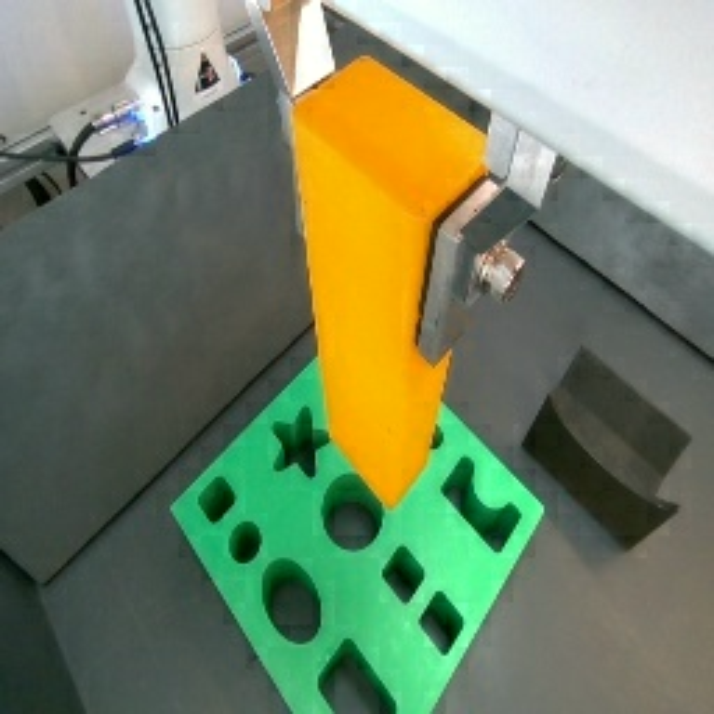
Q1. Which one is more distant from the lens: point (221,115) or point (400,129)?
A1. Point (221,115).

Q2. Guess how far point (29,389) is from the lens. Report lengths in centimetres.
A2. 36.9 cm.

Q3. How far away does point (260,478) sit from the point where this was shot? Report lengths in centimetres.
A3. 38.3 cm.

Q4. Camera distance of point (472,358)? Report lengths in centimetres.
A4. 50.6 cm.

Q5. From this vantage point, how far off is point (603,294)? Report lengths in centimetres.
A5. 55.4 cm.

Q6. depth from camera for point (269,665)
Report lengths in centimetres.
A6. 31.8 cm.

